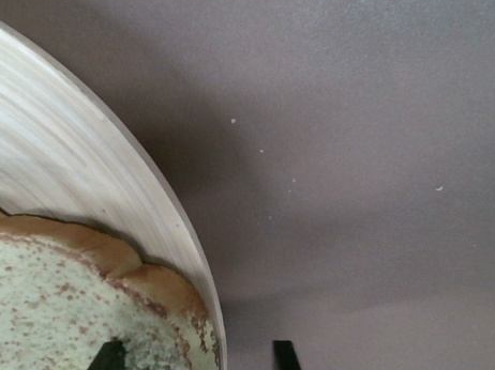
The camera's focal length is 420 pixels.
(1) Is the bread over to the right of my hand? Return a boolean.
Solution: False
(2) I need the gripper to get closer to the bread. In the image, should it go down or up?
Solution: Up
